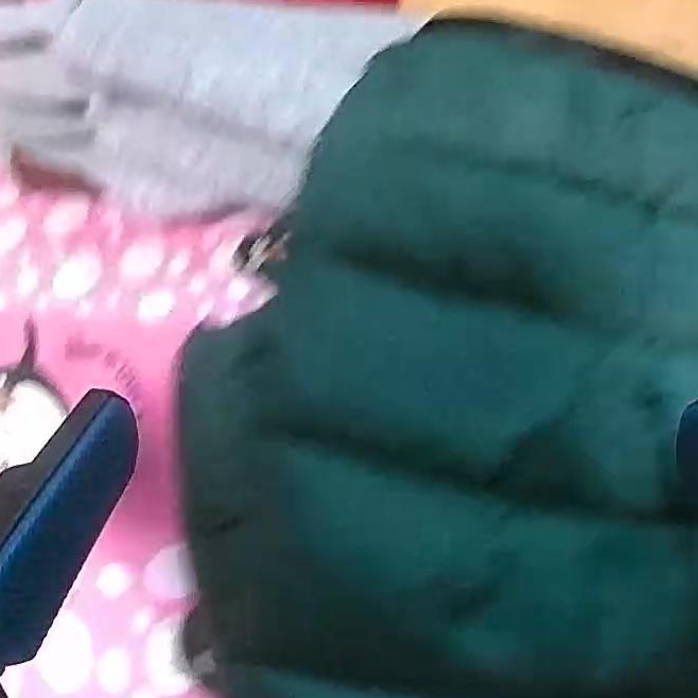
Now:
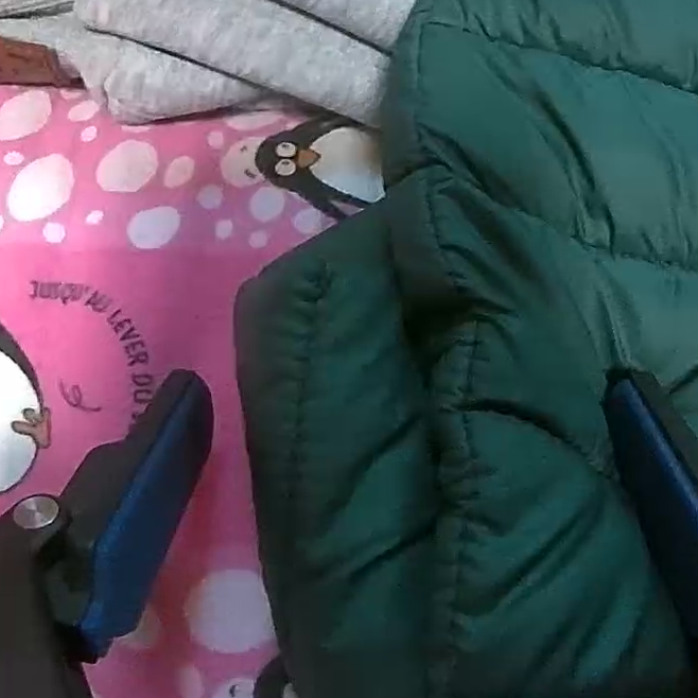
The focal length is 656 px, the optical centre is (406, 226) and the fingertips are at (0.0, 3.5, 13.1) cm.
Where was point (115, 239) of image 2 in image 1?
[128, 314]
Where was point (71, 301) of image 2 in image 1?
[94, 358]
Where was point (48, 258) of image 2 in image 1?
[79, 326]
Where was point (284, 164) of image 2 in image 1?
[256, 257]
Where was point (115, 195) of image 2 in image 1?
[130, 281]
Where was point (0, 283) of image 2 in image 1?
[45, 344]
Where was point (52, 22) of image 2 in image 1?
[80, 152]
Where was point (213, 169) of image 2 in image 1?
[203, 261]
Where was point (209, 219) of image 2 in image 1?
[196, 300]
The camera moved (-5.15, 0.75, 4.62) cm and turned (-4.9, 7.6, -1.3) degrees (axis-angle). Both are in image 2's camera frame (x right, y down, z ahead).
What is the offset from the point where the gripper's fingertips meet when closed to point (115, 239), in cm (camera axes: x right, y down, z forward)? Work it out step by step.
Match in image 1: (128, 314)
Lens distortion: too large to triangulate
Depth ~ 15.2 cm
Right of the camera ~ -7.3 cm
Down from the camera ~ 0.3 cm
From the fingertips = (right, down, depth) - fingertips = (-7.3, 0.3, 15.2) - (0.0, 3.5, 13.1) = (-7.3, -3.2, 2.1) cm
Is that point where the fingertips would close? no
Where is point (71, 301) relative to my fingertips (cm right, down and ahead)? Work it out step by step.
Match in image 1: (94, 358)
Lens distortion: too large to triangulate
Depth ~ 13.8 cm
Right of the camera ~ -7.8 cm
Down from the camera ~ 1.7 cm
From the fingertips = (right, down, depth) - fingertips = (-7.8, 1.7, 13.8) - (0.0, 3.5, 13.1) = (-7.8, -1.8, 0.7) cm
Is that point where the fingertips would close? no
